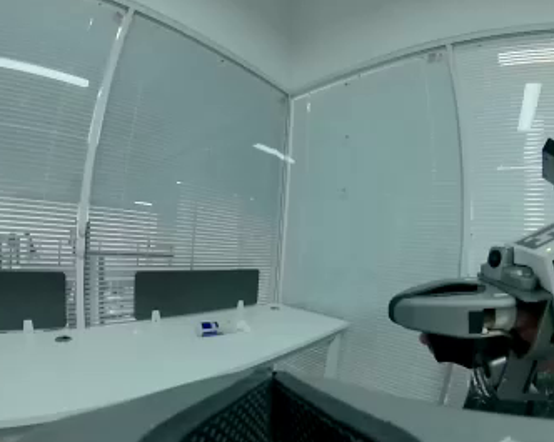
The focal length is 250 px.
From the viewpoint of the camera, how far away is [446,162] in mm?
1166

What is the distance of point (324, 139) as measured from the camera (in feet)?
5.568

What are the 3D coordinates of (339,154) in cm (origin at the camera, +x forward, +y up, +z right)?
(159.9, 43.5, 40.2)

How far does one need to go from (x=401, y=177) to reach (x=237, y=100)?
1113mm

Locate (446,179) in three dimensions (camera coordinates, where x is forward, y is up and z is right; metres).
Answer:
(1.158, 0.228, 0.859)

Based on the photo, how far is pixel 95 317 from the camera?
0.907 m

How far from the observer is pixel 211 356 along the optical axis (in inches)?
31.52

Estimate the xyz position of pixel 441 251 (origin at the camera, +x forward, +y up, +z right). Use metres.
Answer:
(1.131, -0.135, 0.821)

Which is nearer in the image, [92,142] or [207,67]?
[92,142]

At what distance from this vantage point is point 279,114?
6.189 feet

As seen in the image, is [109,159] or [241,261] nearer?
[109,159]

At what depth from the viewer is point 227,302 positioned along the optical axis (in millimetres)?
1403

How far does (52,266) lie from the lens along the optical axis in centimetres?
80.1

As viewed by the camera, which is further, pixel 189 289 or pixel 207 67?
pixel 207 67

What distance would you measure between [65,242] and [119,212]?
10.61 inches

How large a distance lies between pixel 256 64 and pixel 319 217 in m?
1.203

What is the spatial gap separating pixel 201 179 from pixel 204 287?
0.599 metres

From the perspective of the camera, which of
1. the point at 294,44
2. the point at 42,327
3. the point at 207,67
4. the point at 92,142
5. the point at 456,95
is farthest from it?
the point at 294,44

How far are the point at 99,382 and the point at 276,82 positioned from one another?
6.724 feet

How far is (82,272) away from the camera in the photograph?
2.907 ft

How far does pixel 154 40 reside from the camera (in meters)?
1.165

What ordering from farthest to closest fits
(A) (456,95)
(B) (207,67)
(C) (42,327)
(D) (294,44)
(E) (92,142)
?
(D) (294,44) → (B) (207,67) → (A) (456,95) → (E) (92,142) → (C) (42,327)

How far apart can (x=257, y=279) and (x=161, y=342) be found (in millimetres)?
816
